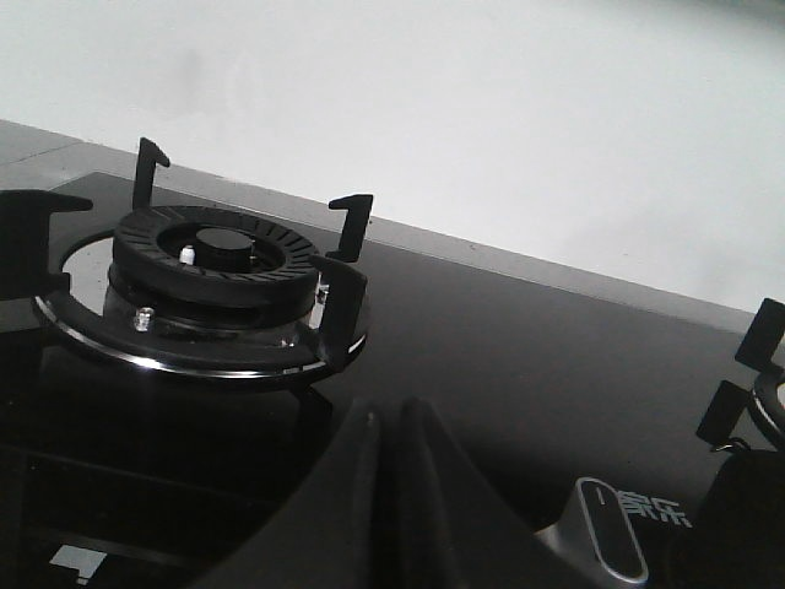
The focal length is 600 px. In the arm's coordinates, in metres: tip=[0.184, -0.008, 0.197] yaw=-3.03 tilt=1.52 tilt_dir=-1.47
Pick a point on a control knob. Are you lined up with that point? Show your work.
Control knob: at (607, 540)
Where the gripper would land, going straight down: below the image
Offset right in the image: about 0.080 m
Offset up in the image: about 0.041 m
Image right, in the arm's axes = (cos(yaw), sin(yaw)) = (cos(-3.03), sin(-3.03)) = (-0.994, -0.111)
Image up, in the arm's axes = (-sin(yaw), cos(yaw)) = (0.111, -0.994)
Move = offset right * image right + offset up * image up = 0.080 * (-0.994, -0.111) + 0.041 * (0.111, -0.994) = (-0.075, -0.050) m
New position = tip + move = (0.184, -0.008) + (-0.075, -0.050) = (0.109, -0.058) m
Length of the move = sqrt((-0.075)^2 + (-0.050)^2) = 0.090 m
Lined up (within 0.02 m)? 0.090 >= 0.02, so no
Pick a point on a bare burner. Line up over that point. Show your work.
Bare burner: at (202, 264)
Where the gripper would land, going straight down: below the image
Offset right in the image: about -0.083 m
Offset up in the image: about 0.208 m
Image right, in the arm's axes = (cos(yaw), sin(yaw)) = (cos(-3.03), sin(-3.03)) = (-0.994, -0.111)
Image up, in the arm's axes = (-sin(yaw), cos(yaw)) = (0.111, -0.994)
Move = offset right * image right + offset up * image up = -0.083 * (-0.994, -0.111) + 0.208 * (0.111, -0.994) = (0.106, -0.198) m
New position = tip + move = (0.184, -0.008) + (0.106, -0.198) = (0.290, -0.206) m
Length of the move = sqrt(0.106^2 + (-0.198)^2) = 0.225 m
Already lined up (within 0.02 m)? 0.225 >= 0.02, so no
